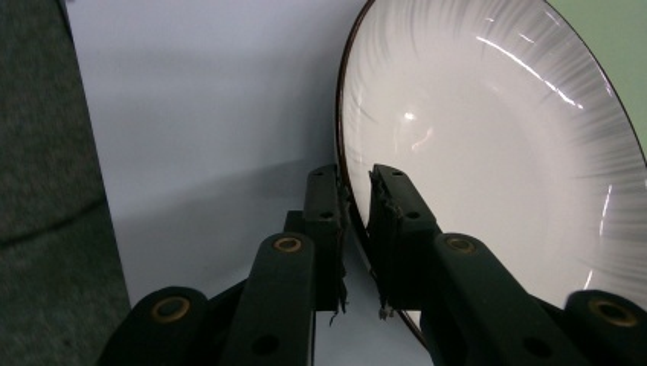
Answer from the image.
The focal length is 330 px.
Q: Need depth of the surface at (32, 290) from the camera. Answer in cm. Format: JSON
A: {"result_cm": 60.2}
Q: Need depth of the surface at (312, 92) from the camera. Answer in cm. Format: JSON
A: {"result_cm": 13.4}
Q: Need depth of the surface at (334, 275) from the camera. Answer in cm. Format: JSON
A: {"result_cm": 7.6}
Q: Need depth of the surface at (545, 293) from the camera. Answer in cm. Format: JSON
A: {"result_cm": 17.4}
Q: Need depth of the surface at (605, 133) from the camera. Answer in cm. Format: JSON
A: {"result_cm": 19.0}
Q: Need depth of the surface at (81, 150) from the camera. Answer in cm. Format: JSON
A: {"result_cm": 67.7}
